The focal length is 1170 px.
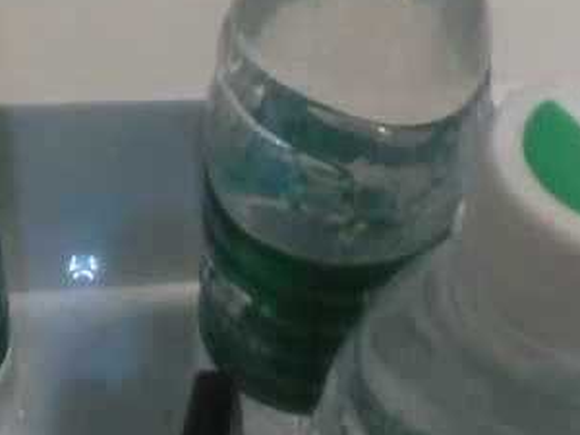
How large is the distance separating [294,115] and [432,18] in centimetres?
3.2

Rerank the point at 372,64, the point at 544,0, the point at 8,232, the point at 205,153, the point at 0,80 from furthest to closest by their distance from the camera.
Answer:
the point at 544,0, the point at 0,80, the point at 8,232, the point at 205,153, the point at 372,64

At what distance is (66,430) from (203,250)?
78 millimetres

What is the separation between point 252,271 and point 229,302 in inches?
0.72

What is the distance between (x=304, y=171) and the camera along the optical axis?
0.760ft

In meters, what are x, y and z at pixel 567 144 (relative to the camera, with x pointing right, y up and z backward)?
(0.034, 0.009, -0.144)

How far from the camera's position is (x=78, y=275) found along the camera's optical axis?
1.144 ft

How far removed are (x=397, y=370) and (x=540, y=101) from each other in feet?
0.151

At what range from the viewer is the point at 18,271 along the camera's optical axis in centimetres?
34.2

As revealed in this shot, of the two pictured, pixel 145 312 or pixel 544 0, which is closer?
pixel 145 312

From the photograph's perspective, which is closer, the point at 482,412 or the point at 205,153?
the point at 482,412

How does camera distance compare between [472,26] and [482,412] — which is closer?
[482,412]

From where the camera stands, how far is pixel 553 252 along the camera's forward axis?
0.455 feet

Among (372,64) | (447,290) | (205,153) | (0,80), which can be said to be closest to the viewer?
(447,290)

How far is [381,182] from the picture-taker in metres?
0.232

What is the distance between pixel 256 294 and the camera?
26.5 centimetres

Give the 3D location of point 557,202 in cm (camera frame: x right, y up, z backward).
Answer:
(3.1, 0.2, -13.8)

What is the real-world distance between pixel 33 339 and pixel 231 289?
0.310ft

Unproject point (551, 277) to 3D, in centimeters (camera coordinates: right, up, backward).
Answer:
(3.1, -0.7, -14.1)

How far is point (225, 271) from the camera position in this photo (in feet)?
0.887

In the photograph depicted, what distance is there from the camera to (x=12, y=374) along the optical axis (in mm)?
311

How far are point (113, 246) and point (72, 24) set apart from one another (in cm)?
13.4

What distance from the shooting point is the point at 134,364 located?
1.114 ft
